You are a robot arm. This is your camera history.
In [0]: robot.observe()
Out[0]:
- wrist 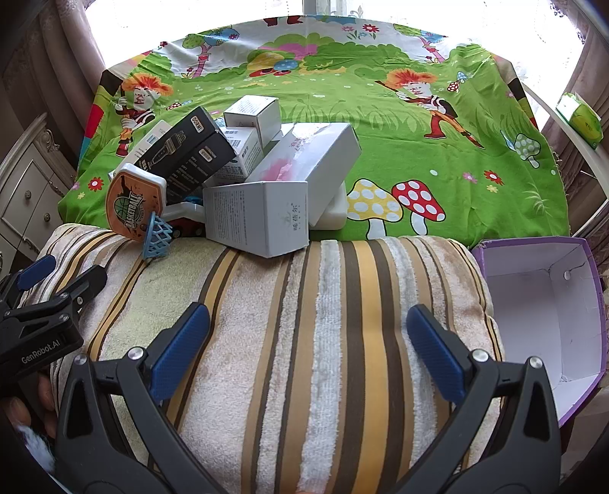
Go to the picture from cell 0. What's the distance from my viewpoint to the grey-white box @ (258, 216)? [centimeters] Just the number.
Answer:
12.7
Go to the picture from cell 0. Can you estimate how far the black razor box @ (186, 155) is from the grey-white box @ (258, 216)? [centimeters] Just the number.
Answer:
7.5
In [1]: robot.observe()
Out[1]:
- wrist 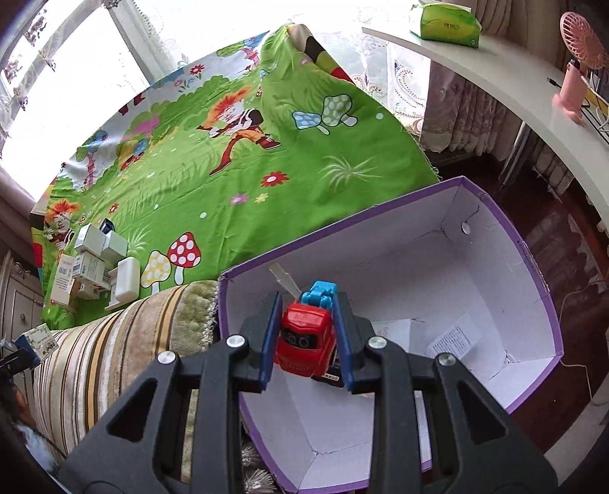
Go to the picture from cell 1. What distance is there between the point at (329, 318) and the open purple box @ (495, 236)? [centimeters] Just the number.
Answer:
23.0
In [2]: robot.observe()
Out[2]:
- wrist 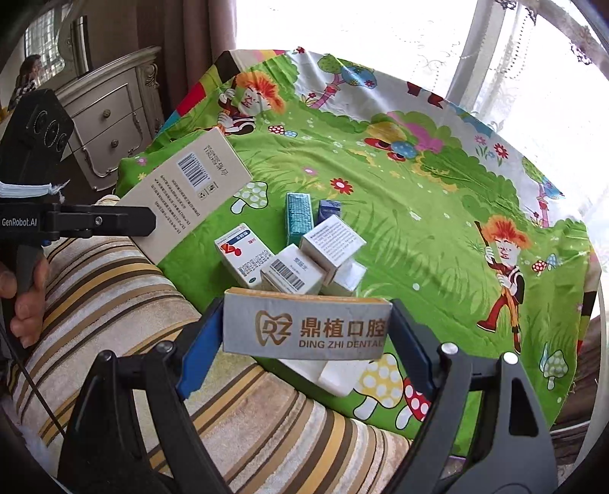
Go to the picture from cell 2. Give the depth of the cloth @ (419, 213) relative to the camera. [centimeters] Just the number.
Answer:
35.0
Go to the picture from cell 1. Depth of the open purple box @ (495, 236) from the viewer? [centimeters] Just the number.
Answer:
20.9
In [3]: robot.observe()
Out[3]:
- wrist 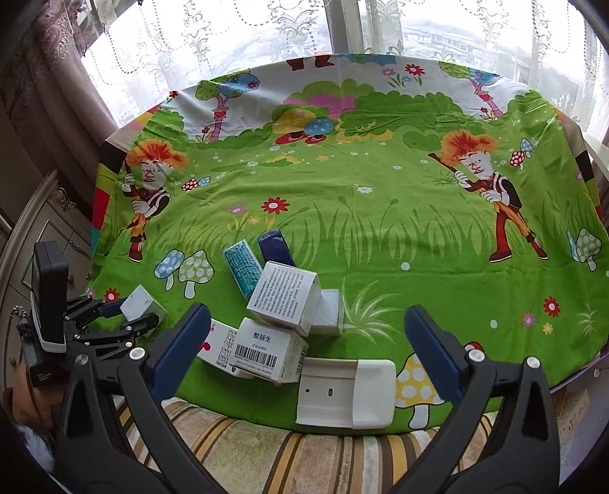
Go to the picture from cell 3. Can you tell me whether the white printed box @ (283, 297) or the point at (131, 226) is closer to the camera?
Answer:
white printed box @ (283, 297)
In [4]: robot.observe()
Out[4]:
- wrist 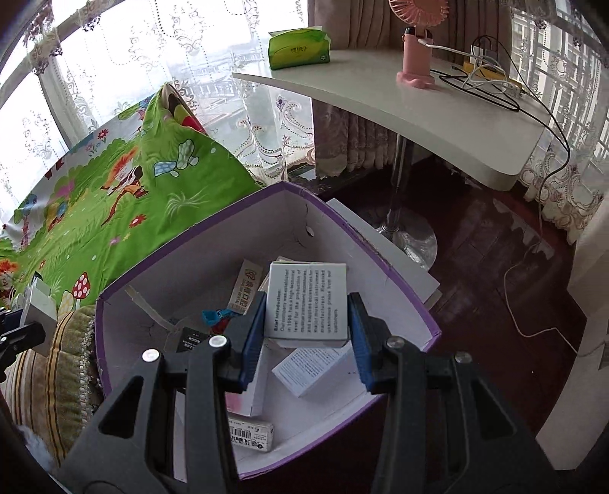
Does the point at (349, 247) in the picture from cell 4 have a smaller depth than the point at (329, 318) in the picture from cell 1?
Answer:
No.
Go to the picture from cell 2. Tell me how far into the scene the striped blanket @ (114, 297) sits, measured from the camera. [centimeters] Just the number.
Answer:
14.5
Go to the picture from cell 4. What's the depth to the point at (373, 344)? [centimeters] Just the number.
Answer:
7.6
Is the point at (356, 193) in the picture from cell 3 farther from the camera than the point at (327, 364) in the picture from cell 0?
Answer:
Yes.
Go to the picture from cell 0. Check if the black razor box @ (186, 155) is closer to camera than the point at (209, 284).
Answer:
No.
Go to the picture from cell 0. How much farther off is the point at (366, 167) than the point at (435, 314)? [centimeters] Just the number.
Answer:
15.5
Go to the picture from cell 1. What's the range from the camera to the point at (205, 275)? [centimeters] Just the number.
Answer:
24.3
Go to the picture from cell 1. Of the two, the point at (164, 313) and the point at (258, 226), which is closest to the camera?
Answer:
point at (164, 313)
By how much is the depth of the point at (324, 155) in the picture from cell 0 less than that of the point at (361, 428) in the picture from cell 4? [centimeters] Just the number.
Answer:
38.1
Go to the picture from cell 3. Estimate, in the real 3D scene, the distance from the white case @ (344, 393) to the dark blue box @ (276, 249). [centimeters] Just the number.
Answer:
16.2
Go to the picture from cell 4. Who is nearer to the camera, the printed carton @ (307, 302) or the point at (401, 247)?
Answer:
printed carton @ (307, 302)
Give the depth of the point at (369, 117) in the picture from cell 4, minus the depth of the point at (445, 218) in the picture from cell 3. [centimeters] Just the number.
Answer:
-4.0
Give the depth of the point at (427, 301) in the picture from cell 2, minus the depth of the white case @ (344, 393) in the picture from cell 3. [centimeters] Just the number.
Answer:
8.5
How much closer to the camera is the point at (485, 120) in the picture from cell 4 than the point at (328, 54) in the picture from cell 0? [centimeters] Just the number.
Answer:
23.7
